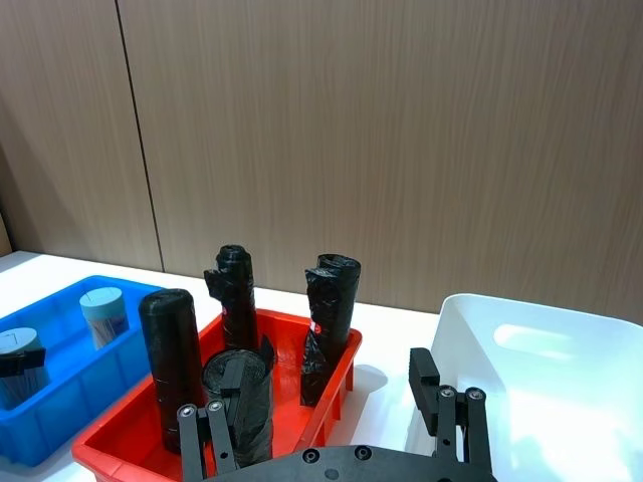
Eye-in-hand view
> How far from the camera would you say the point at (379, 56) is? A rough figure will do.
51 centimeters
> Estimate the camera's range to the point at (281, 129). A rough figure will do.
59 centimeters
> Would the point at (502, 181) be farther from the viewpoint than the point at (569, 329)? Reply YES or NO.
YES
